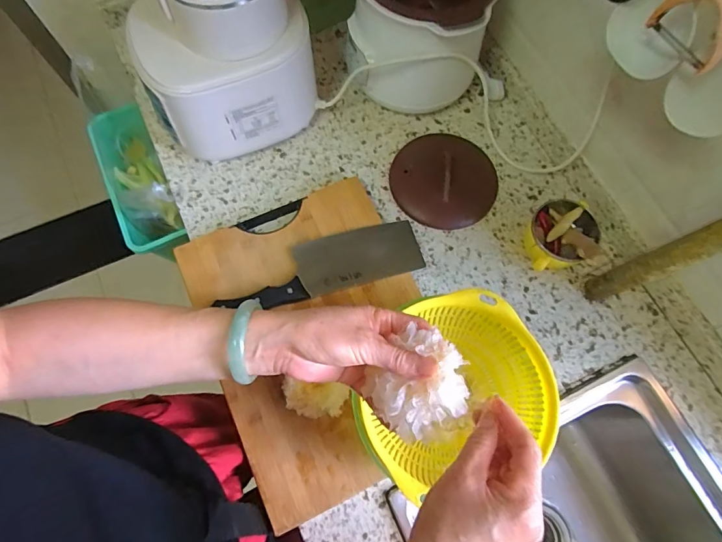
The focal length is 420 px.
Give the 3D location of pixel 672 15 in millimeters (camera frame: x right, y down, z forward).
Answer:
(263, -216, 352)

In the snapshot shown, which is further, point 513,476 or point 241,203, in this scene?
point 241,203

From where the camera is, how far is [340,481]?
0.51 metres

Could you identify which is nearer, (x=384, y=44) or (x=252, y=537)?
(x=252, y=537)

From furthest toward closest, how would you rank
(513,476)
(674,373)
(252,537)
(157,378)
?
(674,373) > (252,537) > (157,378) > (513,476)

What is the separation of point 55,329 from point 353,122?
0.54 meters

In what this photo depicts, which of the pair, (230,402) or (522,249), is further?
(522,249)

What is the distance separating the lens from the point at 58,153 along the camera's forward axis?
1932 mm

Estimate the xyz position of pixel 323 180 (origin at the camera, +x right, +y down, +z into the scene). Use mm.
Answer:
(-59, -145, 665)

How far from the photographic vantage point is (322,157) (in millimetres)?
677

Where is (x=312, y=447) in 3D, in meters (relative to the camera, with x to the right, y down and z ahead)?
(-0.060, 0.219, 0.516)

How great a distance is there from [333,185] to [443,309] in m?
0.27

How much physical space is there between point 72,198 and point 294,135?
1.85m

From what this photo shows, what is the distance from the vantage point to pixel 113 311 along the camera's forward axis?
0.32 meters

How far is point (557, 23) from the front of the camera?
0.59 metres

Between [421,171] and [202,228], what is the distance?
34.7cm

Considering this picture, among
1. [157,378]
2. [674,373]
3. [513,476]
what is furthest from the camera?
[674,373]

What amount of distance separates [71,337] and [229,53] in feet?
1.29

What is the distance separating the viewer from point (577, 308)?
23.75 inches

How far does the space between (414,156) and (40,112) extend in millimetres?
2096

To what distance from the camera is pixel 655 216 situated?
570 mm

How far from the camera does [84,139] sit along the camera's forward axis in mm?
1935

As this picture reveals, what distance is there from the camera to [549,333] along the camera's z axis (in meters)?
0.59
